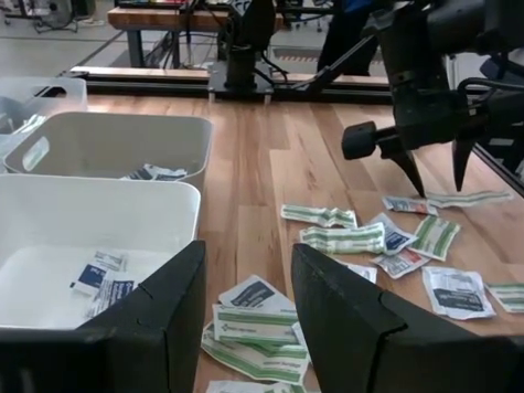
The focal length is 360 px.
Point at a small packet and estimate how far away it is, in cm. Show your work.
Pixel: (459, 301)
Opposite edges: (427, 293), (484, 293)
Apparent size = 484 − 427 = 57 px
Actual size ≈ 5.0 cm
Depth = focal length × actual size ÷ apparent size = 360 × 5.0 ÷ 57 = 31.6 cm
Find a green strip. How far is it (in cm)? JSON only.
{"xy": [258, 373], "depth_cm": 25.0}
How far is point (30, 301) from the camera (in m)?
0.30
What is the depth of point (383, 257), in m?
0.35
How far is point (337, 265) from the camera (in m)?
0.09
